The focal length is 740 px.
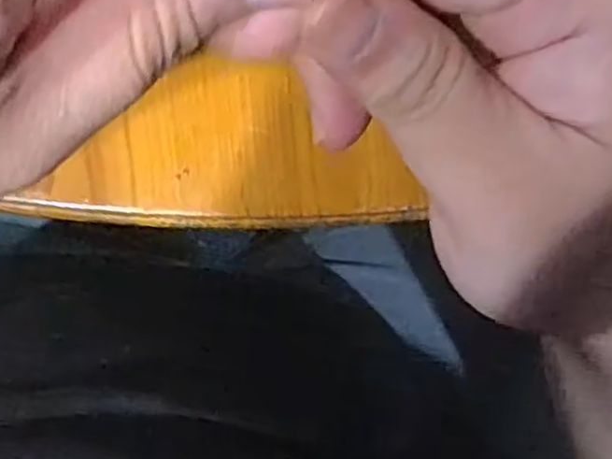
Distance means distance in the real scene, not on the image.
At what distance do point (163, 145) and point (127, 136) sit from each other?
0.014 meters

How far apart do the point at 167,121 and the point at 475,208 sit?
0.517 ft

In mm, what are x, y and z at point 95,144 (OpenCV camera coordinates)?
(-81, -32, 280)

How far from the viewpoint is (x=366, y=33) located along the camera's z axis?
0.146 m

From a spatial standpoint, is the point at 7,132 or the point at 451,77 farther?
the point at 451,77

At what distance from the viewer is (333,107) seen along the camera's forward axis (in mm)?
175

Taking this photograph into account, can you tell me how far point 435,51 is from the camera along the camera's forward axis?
150 mm

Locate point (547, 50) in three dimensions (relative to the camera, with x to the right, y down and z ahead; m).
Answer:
(0.048, -0.036, 0.152)

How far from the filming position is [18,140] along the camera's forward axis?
0.400ft

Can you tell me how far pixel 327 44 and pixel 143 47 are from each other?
0.036 m

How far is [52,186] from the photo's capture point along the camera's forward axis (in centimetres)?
27.9

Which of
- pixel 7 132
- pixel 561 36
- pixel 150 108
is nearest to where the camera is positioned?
pixel 7 132

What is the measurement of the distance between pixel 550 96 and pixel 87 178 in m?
0.185

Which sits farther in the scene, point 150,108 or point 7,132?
point 150,108

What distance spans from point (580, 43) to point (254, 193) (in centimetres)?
16.0

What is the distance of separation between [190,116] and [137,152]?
2.4 centimetres

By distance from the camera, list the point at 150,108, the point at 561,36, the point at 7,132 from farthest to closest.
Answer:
1. the point at 150,108
2. the point at 561,36
3. the point at 7,132

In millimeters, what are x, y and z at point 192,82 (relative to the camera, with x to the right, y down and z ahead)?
(-44, -56, 285)

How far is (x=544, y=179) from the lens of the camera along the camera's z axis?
150 millimetres

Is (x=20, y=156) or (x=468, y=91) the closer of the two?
(x=20, y=156)

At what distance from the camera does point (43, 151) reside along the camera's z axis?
127 mm

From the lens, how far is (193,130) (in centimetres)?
28.5

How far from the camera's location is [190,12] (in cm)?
13.1
